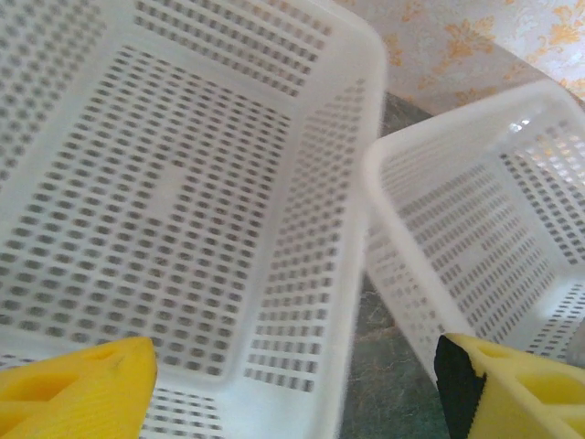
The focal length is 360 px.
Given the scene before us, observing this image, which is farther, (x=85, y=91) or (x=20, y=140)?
(x=85, y=91)

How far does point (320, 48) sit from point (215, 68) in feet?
0.33

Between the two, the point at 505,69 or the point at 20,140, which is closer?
the point at 20,140

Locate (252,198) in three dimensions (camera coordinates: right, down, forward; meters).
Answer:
(-0.032, -0.020, 0.324)

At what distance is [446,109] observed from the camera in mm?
461

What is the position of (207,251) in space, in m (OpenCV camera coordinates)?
(-0.067, 0.026, 0.299)

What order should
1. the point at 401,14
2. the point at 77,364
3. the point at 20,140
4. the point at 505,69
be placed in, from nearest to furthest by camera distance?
the point at 77,364 < the point at 20,140 < the point at 401,14 < the point at 505,69

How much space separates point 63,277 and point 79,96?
0.15 metres

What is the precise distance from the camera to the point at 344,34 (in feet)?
0.99

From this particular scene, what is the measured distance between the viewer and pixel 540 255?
0.40 metres

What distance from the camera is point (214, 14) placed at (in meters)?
0.30

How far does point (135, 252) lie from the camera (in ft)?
0.90

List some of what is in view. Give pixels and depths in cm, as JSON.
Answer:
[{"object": "flat white basket", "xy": [174, 192], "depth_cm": 30.0}]

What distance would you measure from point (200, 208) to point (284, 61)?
0.15 m

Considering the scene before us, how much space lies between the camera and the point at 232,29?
1.002ft

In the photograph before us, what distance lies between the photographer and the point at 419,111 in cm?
45.9

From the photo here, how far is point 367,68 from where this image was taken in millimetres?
316

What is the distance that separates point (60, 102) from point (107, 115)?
36 millimetres
